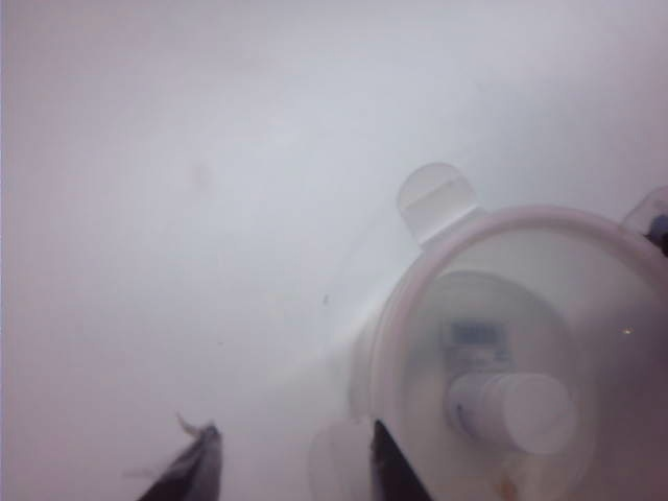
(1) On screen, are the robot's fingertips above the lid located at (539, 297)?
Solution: No
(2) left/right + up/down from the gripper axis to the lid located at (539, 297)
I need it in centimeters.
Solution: Right by 12.2 centimeters and down by 7.9 centimeters
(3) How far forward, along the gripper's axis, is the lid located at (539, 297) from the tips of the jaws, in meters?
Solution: ~0.166 meters
